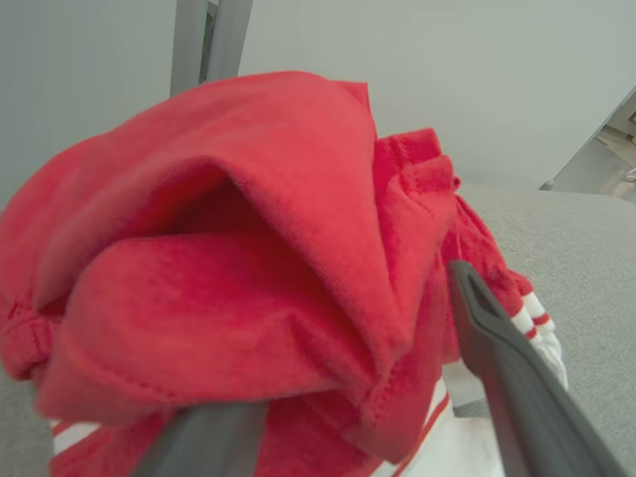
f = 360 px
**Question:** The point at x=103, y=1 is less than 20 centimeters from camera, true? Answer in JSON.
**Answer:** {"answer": false}

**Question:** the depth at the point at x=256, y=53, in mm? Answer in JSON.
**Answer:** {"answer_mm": 486}

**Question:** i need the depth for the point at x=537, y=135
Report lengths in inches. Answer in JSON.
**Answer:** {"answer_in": 30.9}

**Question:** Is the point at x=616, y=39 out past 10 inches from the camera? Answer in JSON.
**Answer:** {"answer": true}

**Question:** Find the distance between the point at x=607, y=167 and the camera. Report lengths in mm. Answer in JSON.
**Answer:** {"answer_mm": 2824}

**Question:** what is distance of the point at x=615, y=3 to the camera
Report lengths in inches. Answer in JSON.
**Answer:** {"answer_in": 22.7}

